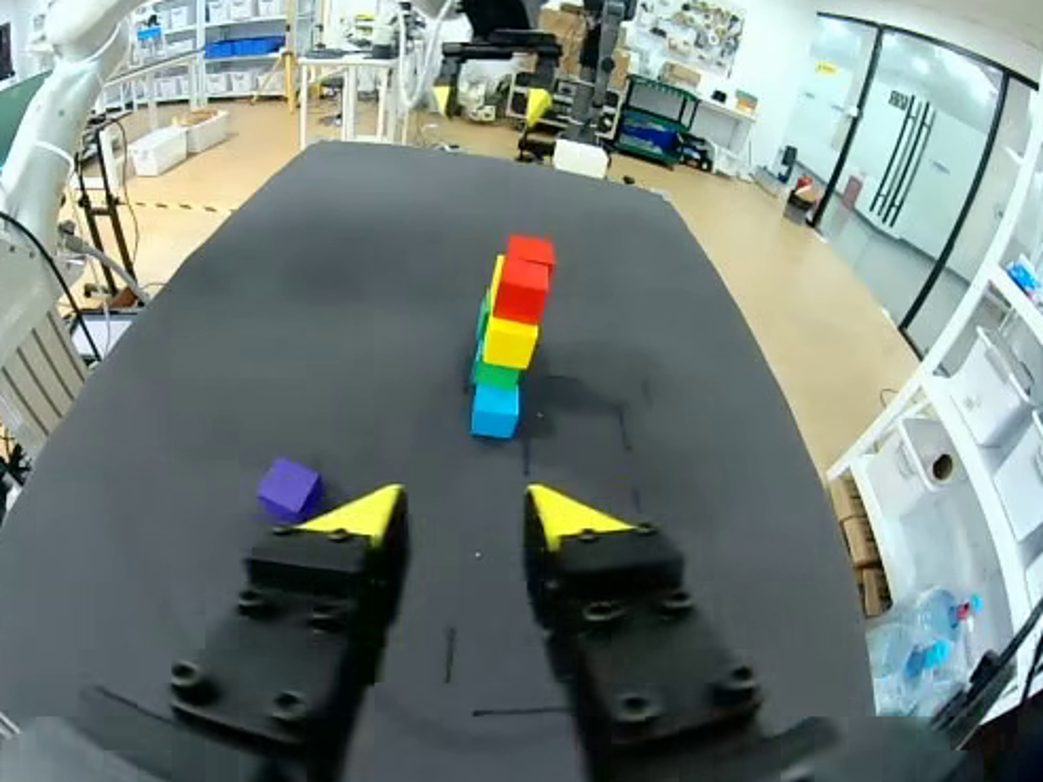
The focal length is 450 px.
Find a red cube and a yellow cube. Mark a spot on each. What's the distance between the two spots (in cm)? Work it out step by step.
Red cube: pixel (521, 296), depth ≈ 27.7 cm
Yellow cube: pixel (513, 339), depth ≈ 28.8 cm
Difference in the image plane ≈ 2.7 cm
Depth difference = 28.8 − 27.7 = 1.1 cm
Distance = √(difference in the image plane² + depth difference²) = √(2.7² + 1.1²) = 2.9 cm
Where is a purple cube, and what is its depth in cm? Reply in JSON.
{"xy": [290, 487], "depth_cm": 23.3}
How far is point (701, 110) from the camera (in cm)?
390.5
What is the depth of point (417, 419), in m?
0.33
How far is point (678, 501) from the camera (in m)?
0.30
